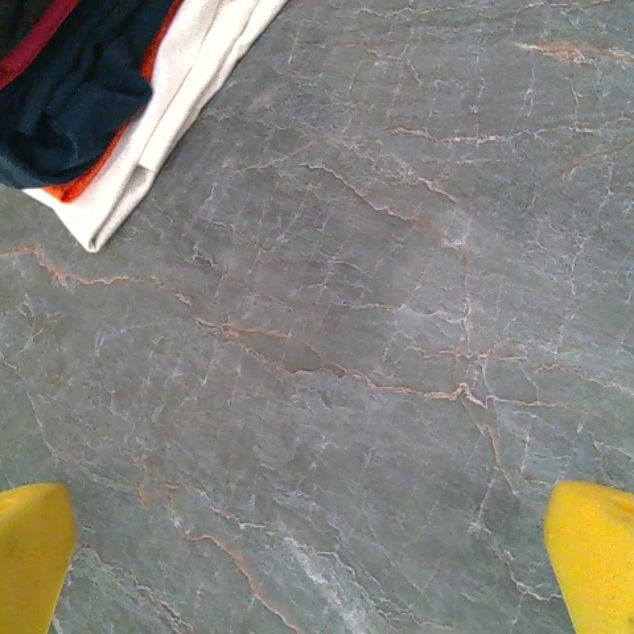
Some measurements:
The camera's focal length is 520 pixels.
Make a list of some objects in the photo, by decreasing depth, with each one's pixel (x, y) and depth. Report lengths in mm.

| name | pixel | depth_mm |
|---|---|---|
| orange folded cloth | [69, 192] | 330 |
| white folded cloth | [205, 40] | 321 |

